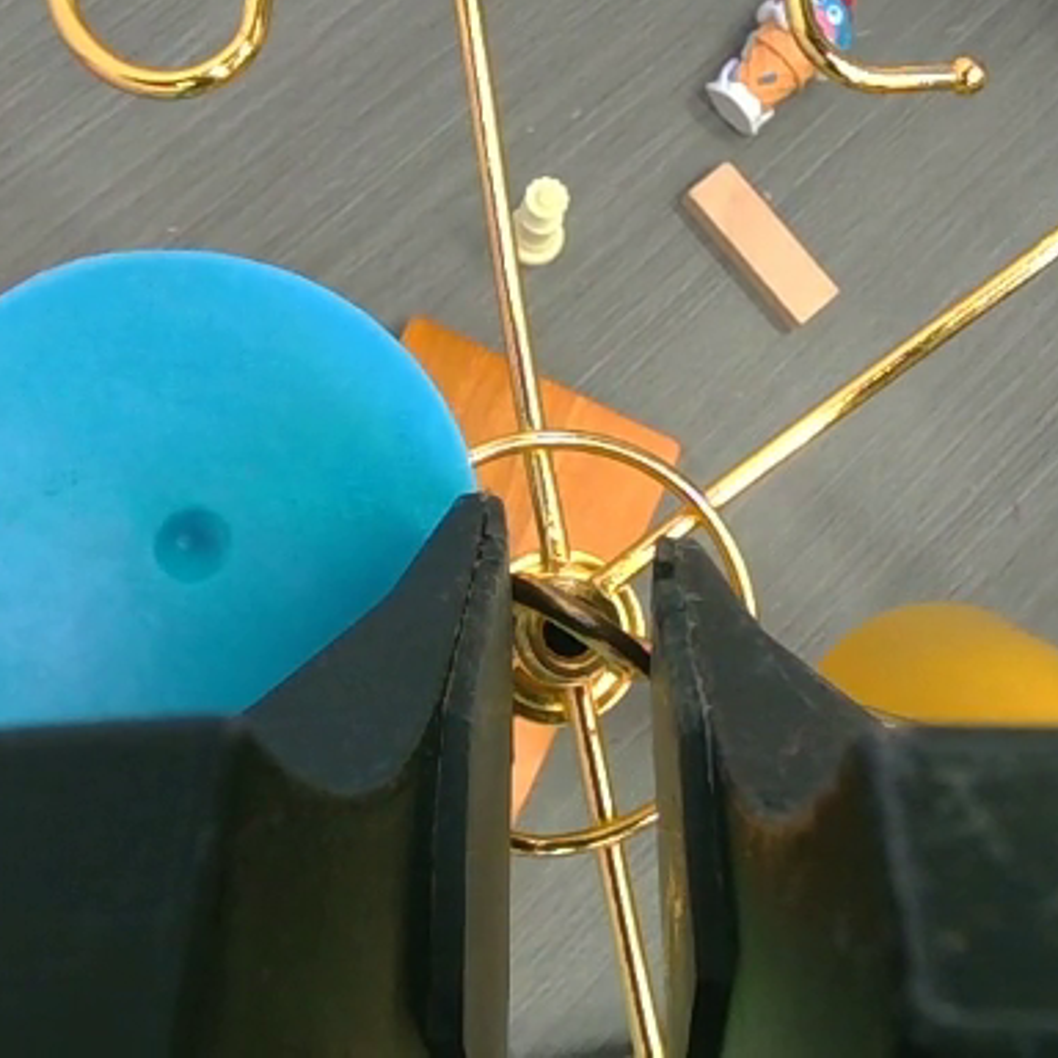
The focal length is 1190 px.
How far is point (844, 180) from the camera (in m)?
0.541
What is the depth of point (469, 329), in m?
0.497
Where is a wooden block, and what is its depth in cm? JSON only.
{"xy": [728, 210], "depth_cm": 51.2}
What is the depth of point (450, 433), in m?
0.161
